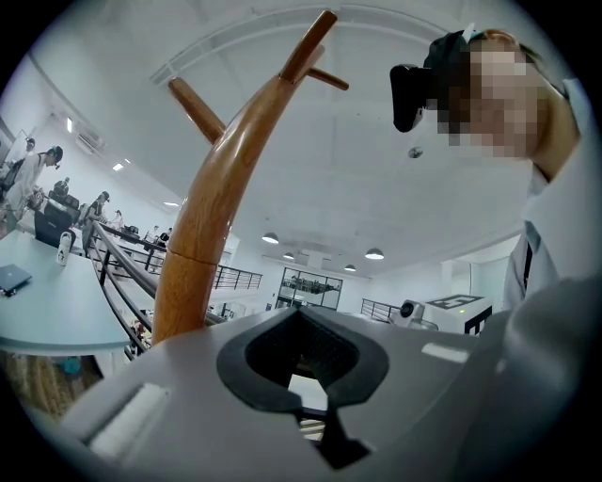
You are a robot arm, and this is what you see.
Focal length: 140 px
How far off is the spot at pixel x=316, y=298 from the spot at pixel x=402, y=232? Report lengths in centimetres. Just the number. 501.8
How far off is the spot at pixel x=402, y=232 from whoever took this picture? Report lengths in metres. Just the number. 3.738
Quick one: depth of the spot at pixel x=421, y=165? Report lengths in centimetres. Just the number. 188.6
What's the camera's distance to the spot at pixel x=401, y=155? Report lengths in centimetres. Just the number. 192.9
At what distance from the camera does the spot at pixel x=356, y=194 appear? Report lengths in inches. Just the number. 125.2
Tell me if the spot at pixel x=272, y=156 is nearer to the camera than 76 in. no
